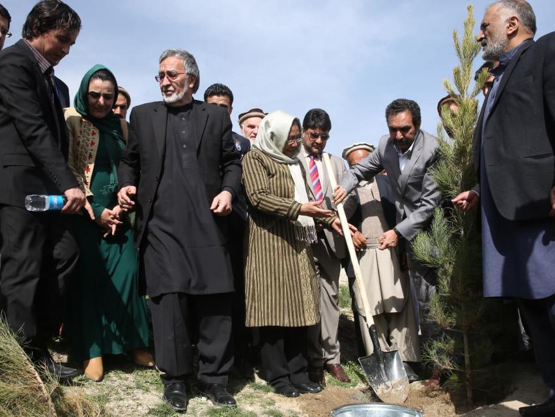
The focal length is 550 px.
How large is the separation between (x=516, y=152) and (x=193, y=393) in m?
2.69

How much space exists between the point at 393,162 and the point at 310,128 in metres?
0.94

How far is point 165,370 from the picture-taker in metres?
3.69

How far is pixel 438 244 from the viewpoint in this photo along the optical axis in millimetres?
4008

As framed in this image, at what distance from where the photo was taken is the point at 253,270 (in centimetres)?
421

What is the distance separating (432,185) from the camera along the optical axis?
14.2ft

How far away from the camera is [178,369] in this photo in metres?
3.70

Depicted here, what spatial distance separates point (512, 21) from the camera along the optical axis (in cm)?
335

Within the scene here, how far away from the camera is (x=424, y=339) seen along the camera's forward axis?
586cm

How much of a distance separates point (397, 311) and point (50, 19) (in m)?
3.55

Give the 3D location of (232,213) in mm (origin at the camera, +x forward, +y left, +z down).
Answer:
(4616, 373, 38)

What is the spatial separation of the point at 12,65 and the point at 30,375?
5.98ft

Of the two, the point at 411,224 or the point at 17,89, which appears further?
the point at 411,224

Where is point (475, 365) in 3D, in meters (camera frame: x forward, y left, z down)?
(3.94, -1.43, 1.13)

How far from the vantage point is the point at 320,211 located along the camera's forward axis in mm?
4182

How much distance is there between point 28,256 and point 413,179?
2.96 metres

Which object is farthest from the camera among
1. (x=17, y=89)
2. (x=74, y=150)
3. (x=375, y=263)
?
(x=375, y=263)

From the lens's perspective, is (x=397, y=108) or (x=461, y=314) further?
(x=397, y=108)

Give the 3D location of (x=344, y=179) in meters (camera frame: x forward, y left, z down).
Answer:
(4.99, -0.61, -0.26)

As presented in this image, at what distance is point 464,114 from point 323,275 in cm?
190

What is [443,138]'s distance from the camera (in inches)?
160

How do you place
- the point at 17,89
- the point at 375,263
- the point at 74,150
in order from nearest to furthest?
the point at 17,89, the point at 74,150, the point at 375,263

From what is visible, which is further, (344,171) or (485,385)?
(344,171)
